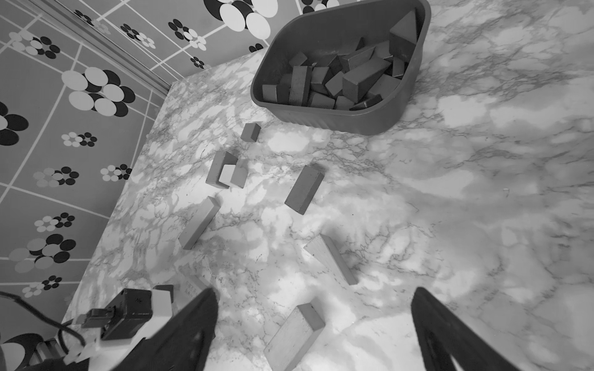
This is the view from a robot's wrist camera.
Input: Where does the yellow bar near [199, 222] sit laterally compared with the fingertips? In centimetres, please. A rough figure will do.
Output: Left: 19cm.
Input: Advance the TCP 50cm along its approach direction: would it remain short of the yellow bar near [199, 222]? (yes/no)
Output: No.
